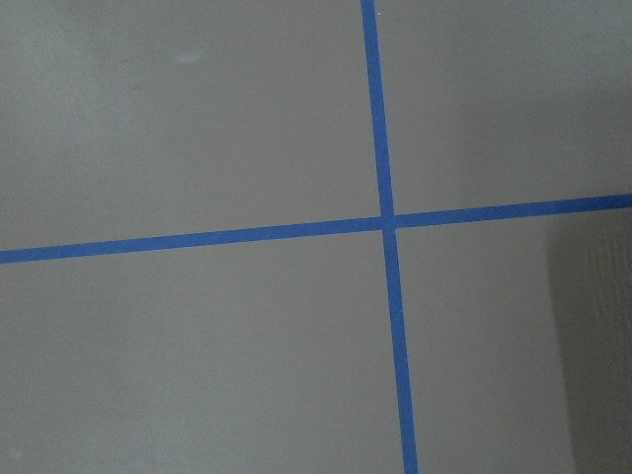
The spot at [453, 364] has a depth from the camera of 33.5 cm.
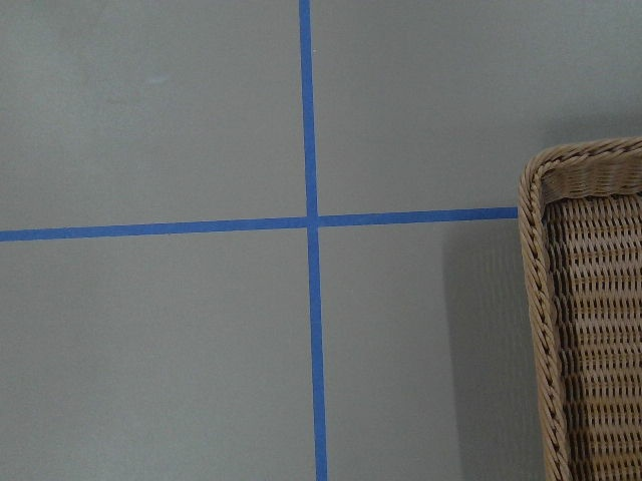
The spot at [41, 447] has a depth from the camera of 41.8 cm.
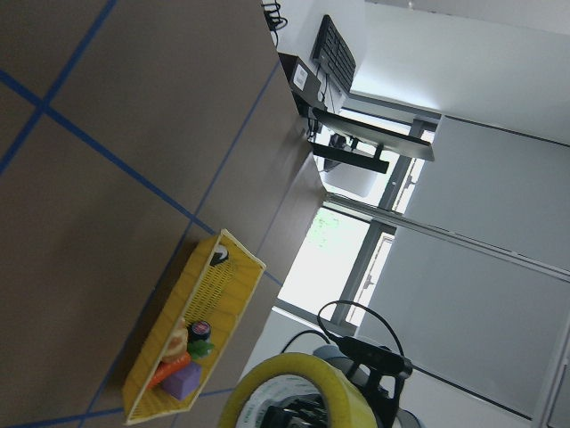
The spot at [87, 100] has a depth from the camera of 52.5 cm.
